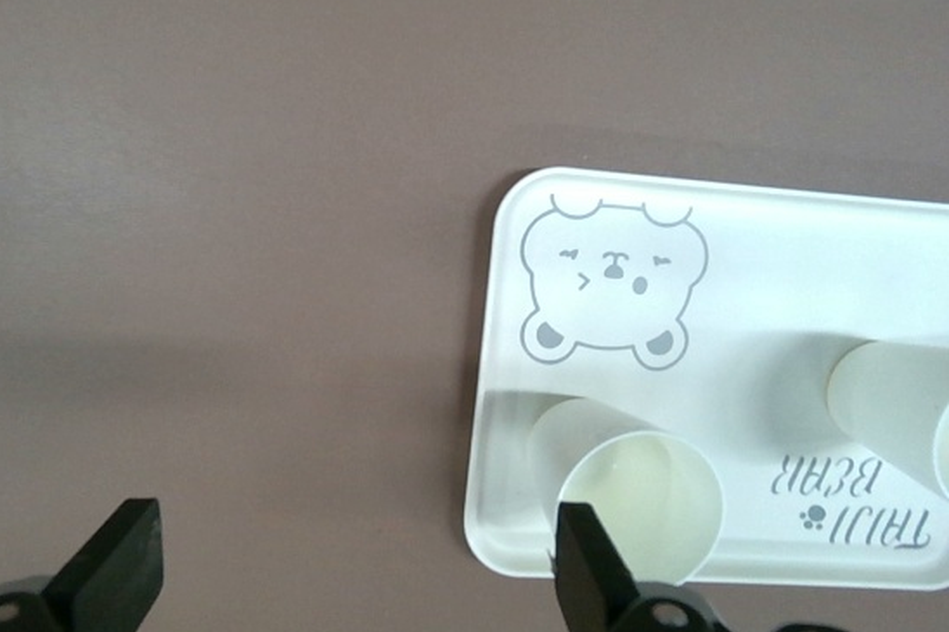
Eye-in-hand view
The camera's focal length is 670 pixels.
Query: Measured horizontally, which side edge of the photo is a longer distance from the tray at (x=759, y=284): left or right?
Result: Left.
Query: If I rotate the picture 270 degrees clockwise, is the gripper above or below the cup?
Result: Below.
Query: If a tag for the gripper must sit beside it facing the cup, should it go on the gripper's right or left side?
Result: Right.
